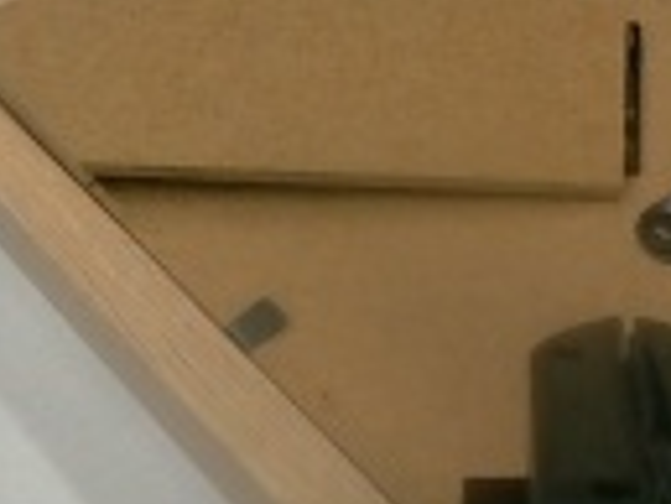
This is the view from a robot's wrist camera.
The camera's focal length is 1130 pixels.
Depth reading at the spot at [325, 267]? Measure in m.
0.14
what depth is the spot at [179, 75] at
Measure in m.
0.16
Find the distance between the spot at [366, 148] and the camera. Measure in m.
0.15
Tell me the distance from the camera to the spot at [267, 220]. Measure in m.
0.15
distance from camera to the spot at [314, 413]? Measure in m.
0.13
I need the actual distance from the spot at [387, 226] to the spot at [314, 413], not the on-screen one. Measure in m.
0.03
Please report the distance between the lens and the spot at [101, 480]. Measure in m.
0.16
